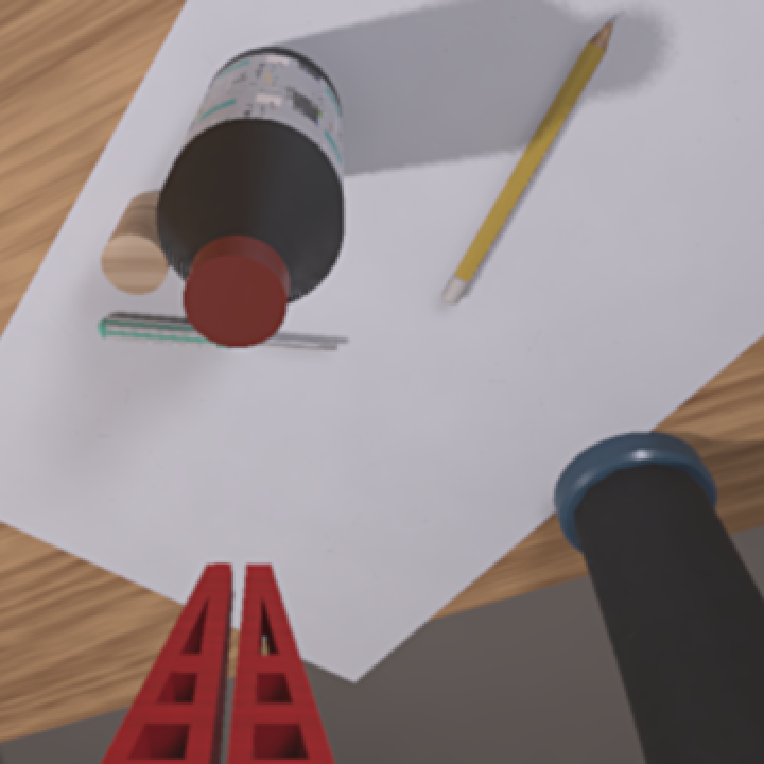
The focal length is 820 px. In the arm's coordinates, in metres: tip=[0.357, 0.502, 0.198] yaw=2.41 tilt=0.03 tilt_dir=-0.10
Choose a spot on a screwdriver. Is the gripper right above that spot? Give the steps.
Screwdriver: pixel (179, 334)
Going straight down, the gripper lands at: (276, 284)
Gap right in the image ≈ -0.061 m
Gap up in the image ≈ -0.115 m
Image right, in the arm's axes = (cos(yaw), sin(yaw)) = (cos(2.41), sin(2.41)) = (-0.744, 0.668)
Image up, in the arm's axes = (-sin(yaw), cos(yaw)) = (-0.668, -0.744)
Move = gap right × image right + gap up × image up = -0.061 × (-0.744, 0.668) + (-0.115) × (-0.668, -0.744) = (0.122, 0.045) m
New position = tip + move = (0.357, 0.502) + (0.122, 0.045) = (0.479, 0.547) m
Distance to move = √(0.122² + 0.045²) = 0.130 m
Lined up (within 0.02 m)? 0.130 ≥ 0.02, so no
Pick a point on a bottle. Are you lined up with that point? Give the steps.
Bottle: pixel (255, 196)
Going straight down, the gripper lands at: (276, 284)
Gap right in the image ≈ -0.008 m
Gap up in the image ≈ 0.013 m
Image right, in the arm's axes = (cos(yaw), sin(yaw)) = (cos(2.41), sin(2.41)) = (-0.744, 0.668)
Image up, in the arm's axes = (-sin(yaw), cos(yaw)) = (-0.668, -0.744)
Move = gap right × image right + gap up × image up = -0.008 × (-0.744, 0.668) + 0.013 × (-0.668, -0.744) = (-0.003, -0.015) m
New position = tip + move = (0.357, 0.502) + (-0.003, -0.015) = (0.354, 0.487) m
Distance to move = √((-0.003)² + (-0.015)²) = 0.015 m
Lined up (within 0.02 m)? 0.015 < 0.02, so yes
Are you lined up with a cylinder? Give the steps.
Cylinder: pixel (136, 249)
Going straight down, the gripper lands at: (276, 284)
Gap right in the image ≈ -0.068 m
Gap up in the image ≈ -0.048 m (measured in the arm's xy plane; from this camera angle, the point appears above the landing spot)
Image right, in the arm's axes = (cos(yaw), sin(yaw)) = (cos(2.41), sin(2.41)) = (-0.744, 0.668)
Image up, in the arm's axes = (-sin(yaw), cos(yaw)) = (-0.668, -0.744)
Move = gap right × image right + gap up × image up = -0.068 × (-0.744, 0.668) + (-0.048) × (-0.668, -0.744) = (0.083, -0.010) m
New position = tip + move = (0.357, 0.502) + (0.083, -0.010) = (0.440, 0.492) m
Distance to move = √(0.083² + (-0.010)²) = 0.084 m
Lined up (within 0.02 m)? 0.084 ≥ 0.02, so no
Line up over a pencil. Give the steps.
Pencil: pixel (529, 162)
Going straight down, the gripper lands at: (276, 284)
Gap right in the image ≈ 0.107 m
Gap up in the image ≈ -0.020 m (measured in the arm's xy plane; from this camera angle, the point appears above the landing spot)
Image right, in the arm's axes = (cos(yaw), sin(yaw)) = (cos(2.41), sin(2.41)) = (-0.744, 0.668)
Image up, in the arm's axes = (-sin(yaw), cos(yaw)) = (-0.668, -0.744)
Move = gap right × image right + gap up × image up = 0.107 × (-0.744, 0.668) + (-0.020) × (-0.668, -0.744) = (-0.066, 0.086) m
New position = tip + move = (0.357, 0.502) + (-0.066, 0.086) = (0.291, 0.588) m
Distance to move = √((-0.066)² + 0.086²) = 0.108 m
Lined up to begin with (within 0.02 m)? 0.108 ≥ 0.02, so no
